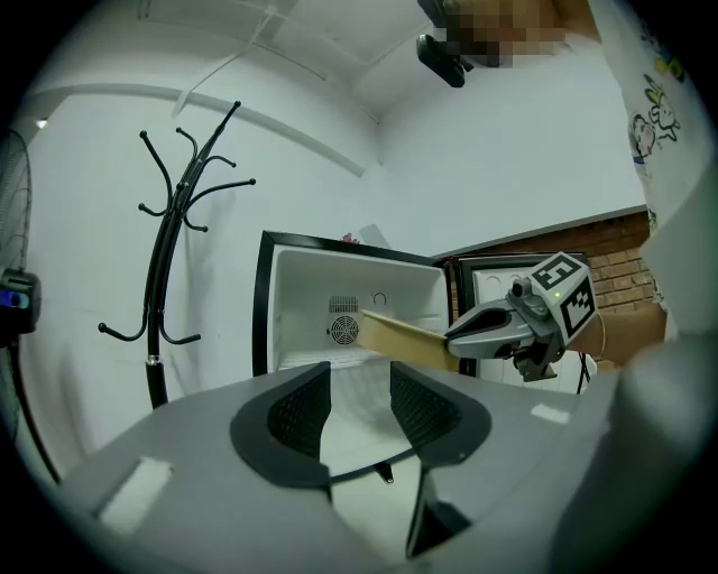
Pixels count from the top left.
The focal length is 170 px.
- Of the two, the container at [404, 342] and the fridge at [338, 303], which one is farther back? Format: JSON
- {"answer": "fridge"}
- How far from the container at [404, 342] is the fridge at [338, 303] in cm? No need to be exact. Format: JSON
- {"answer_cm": 31}
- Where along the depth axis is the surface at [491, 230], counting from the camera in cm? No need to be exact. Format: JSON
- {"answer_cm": 68}
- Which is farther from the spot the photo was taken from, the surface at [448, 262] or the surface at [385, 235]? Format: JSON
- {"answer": "surface at [385, 235]"}
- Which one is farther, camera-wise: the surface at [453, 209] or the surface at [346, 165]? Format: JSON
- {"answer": "surface at [346, 165]"}
